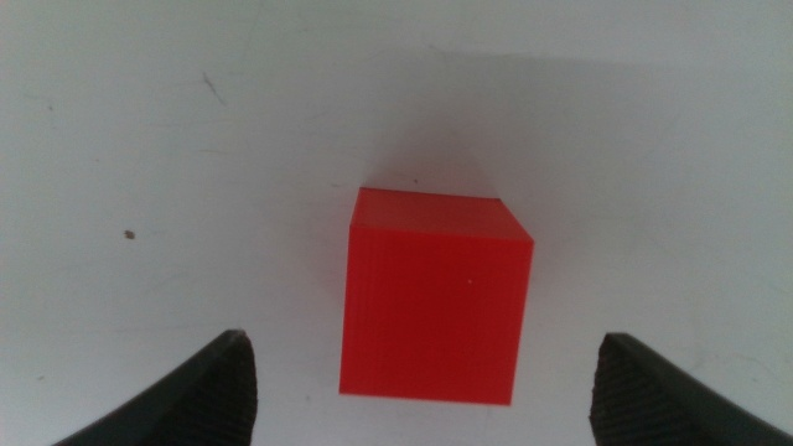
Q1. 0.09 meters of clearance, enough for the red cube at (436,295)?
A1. Yep.

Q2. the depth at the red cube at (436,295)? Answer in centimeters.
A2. In camera coordinates, the red cube at (436,295) has a depth of 14.7 centimeters.

